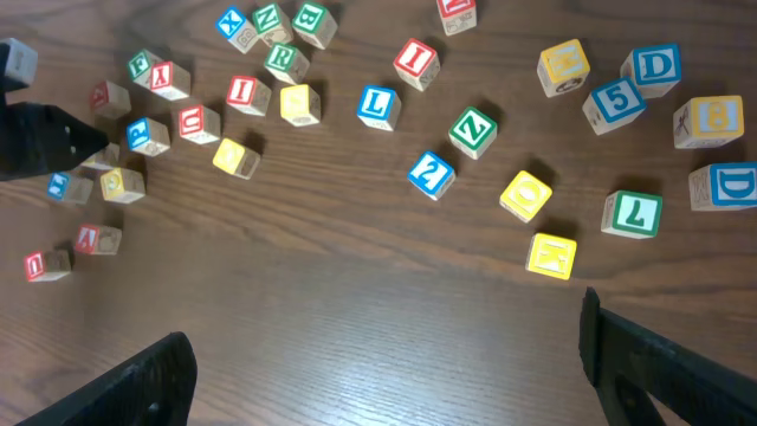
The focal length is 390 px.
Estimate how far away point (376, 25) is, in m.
0.394
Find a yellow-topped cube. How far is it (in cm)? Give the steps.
Position in the image: (563, 69)
Edge pixels: (554, 46), (571, 90)
Apparent span = sqrt((571 - 554)**2 + (90 - 46)**2) = 47 px
True span ~ 4.0 cm
Depth = focal length * true span / apparent span = 390 * 4.0 / 47 = 33.2 cm
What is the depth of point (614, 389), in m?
0.083
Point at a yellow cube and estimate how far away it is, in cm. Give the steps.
Position in the image: (552, 249)
Edge pixels: (547, 274), (556, 236)
Apparent span = sqrt((556 - 547)**2 + (274 - 236)**2) = 39 px
True span ~ 3.0 cm
Depth = focal length * true span / apparent span = 390 * 3.0 / 39 = 30.0 cm
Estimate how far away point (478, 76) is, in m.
0.358
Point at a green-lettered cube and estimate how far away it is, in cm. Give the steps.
Position in the image: (632, 207)
Edge pixels: (628, 237), (636, 193)
Apparent span = sqrt((636 - 628)**2 + (237 - 193)**2) = 45 px
True span ~ 3.4 cm
Depth = focal length * true span / apparent span = 390 * 3.4 / 45 = 29.5 cm
